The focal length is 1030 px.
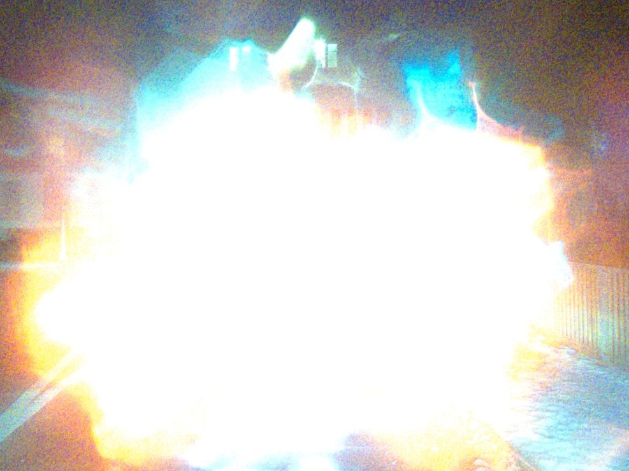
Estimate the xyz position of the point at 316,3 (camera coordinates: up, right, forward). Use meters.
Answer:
(11.10, 0.10, 51.53)

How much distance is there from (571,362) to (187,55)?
137 ft

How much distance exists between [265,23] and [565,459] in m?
45.0

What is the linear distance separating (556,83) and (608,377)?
13.8 feet

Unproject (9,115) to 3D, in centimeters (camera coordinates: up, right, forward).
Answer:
(759, -2018, 6709)

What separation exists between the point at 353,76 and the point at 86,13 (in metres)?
33.1

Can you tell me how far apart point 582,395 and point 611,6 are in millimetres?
6104

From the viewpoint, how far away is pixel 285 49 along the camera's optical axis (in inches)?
1945

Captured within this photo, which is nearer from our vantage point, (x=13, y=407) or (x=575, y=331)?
(x=13, y=407)

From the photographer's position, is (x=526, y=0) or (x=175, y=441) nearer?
(x=175, y=441)

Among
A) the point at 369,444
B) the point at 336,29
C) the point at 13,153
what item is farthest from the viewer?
the point at 13,153

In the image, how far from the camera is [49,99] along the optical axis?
207 ft

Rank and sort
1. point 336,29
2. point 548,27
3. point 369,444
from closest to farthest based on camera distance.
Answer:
point 369,444 → point 548,27 → point 336,29

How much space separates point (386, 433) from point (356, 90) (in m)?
44.8

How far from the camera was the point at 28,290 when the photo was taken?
49365 millimetres

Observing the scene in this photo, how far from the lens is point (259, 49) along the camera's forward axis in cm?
4955

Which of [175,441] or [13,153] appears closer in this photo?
[175,441]

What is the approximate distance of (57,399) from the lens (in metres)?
8.87

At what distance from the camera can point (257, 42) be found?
1949 inches

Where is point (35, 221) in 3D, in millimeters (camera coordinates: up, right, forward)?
(665, -13532, 49271)

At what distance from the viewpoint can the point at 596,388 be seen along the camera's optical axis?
8.80 m

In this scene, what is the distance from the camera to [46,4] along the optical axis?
73.7 m

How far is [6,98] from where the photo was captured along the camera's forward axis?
225 feet
